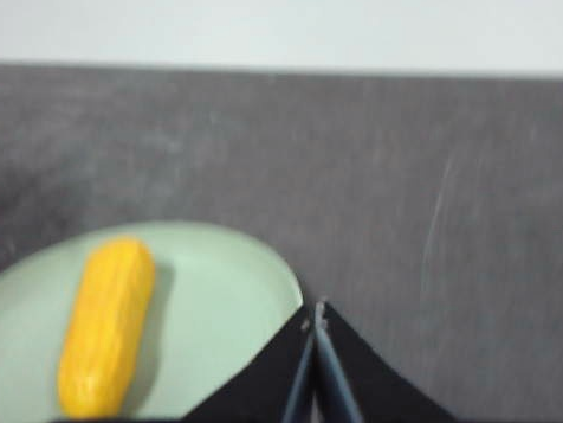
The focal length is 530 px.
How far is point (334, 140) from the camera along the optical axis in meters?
0.564

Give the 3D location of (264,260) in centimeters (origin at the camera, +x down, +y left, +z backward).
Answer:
(3.2, 1.1, -35.4)

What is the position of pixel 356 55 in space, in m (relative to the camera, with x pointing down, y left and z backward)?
(-0.221, -0.106, -0.752)

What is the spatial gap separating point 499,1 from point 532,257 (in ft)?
1.452

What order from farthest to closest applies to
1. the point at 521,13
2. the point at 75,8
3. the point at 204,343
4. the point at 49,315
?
the point at 75,8 → the point at 521,13 → the point at 49,315 → the point at 204,343

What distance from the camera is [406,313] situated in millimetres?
335

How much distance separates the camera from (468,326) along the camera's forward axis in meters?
0.322

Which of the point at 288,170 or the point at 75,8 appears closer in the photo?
the point at 288,170

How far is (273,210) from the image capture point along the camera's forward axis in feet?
1.479

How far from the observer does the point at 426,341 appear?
0.314 m

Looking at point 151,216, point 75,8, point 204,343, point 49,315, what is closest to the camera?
point 204,343

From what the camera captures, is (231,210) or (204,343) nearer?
(204,343)

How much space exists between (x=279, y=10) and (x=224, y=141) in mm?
267

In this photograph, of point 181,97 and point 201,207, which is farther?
point 181,97

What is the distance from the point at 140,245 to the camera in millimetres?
350

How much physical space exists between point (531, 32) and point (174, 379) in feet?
2.114

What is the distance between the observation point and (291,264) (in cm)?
38.7

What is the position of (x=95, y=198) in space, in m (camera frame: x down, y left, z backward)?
(-0.011, 0.164, -0.484)

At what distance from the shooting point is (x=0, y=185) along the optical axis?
1.683 feet

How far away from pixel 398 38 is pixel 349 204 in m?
0.376

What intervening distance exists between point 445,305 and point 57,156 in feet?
1.369

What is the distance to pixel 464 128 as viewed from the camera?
571 mm

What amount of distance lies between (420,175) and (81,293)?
309 mm
